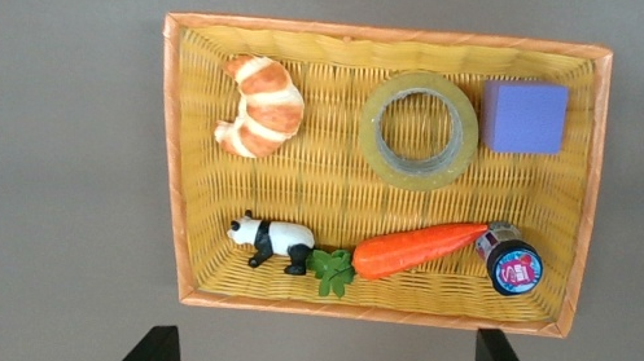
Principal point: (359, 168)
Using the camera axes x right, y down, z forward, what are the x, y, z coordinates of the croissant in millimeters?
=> (-82, -50, 465)
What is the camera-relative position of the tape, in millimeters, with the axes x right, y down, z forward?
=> (63, 6, 476)
